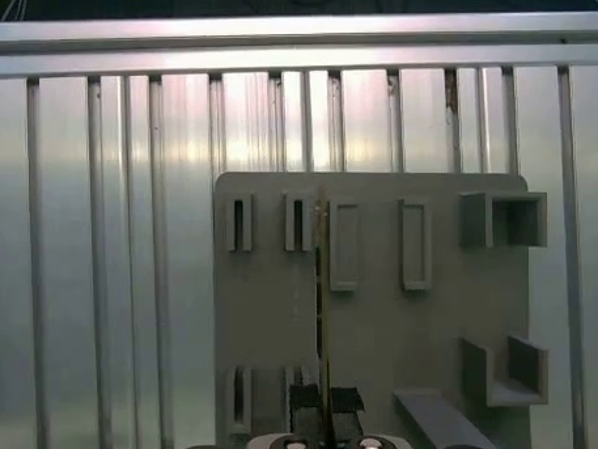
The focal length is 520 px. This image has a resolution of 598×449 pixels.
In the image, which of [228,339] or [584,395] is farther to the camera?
[584,395]

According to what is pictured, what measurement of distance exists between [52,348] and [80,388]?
3.1 centimetres

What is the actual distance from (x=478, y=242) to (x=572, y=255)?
0.089 meters

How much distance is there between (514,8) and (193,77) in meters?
1.118

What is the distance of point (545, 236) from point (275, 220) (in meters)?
0.163

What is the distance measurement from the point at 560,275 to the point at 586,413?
0.313 feet

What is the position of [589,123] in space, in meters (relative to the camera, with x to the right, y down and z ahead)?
(0.200, -0.069, 0.357)

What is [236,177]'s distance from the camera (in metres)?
0.334

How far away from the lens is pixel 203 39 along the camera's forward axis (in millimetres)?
340

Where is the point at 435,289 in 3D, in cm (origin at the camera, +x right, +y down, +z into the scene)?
(8.9, 4.3, 34.2)

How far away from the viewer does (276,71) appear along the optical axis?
1.129 feet

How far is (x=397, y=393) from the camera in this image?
340mm

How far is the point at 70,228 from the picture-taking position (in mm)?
335

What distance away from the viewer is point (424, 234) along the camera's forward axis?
13.01 inches

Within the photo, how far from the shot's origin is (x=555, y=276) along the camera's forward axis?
35.5 centimetres

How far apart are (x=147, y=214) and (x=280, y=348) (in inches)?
4.86

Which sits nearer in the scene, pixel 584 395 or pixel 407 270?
pixel 407 270

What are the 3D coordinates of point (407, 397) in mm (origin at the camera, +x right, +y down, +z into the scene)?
(69, 110, 333)

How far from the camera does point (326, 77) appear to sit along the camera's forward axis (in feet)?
1.134

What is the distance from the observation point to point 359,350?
1.113ft
